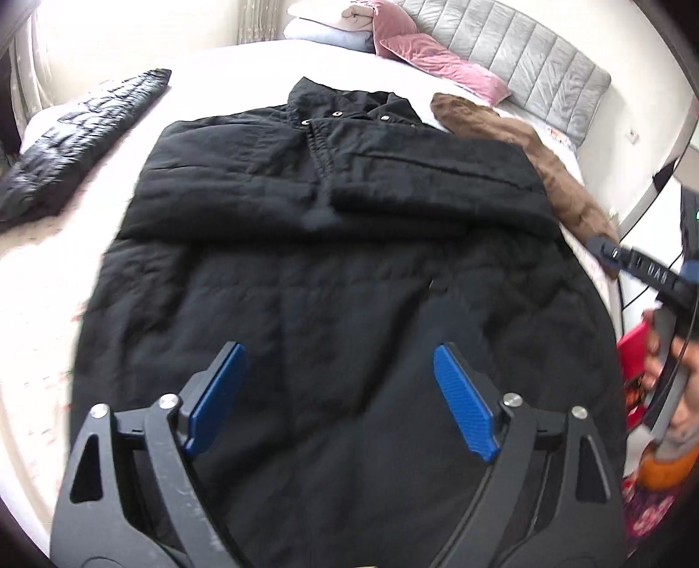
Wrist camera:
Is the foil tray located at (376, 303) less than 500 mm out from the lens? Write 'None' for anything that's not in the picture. None
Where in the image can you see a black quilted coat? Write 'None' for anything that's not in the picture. (332, 280)
